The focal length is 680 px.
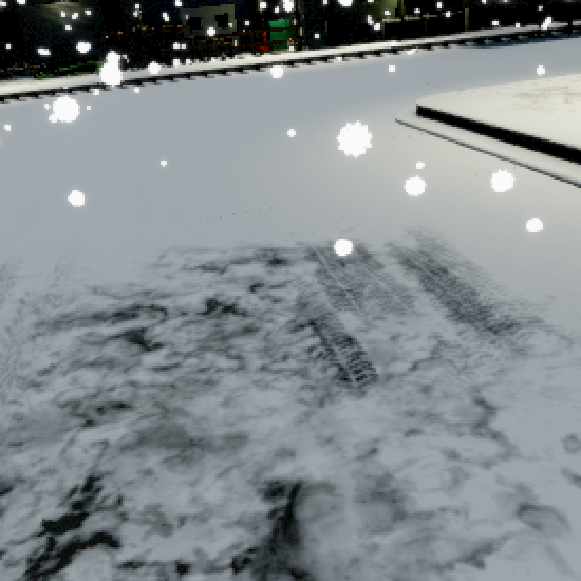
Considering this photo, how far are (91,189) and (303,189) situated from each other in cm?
332

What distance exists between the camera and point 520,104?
11043mm

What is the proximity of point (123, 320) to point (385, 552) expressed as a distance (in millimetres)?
3147

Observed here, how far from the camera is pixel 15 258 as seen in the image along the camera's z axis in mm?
7089

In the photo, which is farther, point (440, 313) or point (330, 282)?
point (330, 282)

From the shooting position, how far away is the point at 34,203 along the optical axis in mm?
9387

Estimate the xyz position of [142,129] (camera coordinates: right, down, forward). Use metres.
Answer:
(-3.20, -3.50, 15.04)

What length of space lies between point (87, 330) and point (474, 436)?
306 centimetres

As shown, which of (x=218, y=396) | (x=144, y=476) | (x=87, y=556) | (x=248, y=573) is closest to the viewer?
(x=248, y=573)

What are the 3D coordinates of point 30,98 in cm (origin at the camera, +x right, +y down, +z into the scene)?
(-949, -705, 2554)

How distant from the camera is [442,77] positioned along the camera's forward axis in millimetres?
18381

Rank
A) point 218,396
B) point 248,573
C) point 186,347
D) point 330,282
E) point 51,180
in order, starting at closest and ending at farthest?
point 248,573 → point 218,396 → point 186,347 → point 330,282 → point 51,180

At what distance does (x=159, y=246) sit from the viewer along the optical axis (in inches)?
272

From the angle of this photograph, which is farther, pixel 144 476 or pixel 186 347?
pixel 186 347

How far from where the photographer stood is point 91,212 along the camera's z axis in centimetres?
858

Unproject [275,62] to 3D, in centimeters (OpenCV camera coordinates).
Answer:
(-54, -909, 2723)

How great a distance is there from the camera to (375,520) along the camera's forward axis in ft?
9.40

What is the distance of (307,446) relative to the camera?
3428 millimetres

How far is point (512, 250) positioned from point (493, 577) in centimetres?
363

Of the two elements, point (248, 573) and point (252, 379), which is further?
point (252, 379)

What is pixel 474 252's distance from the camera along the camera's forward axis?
570cm

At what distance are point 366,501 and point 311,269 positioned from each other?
9.94ft

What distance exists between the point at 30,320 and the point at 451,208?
417 centimetres
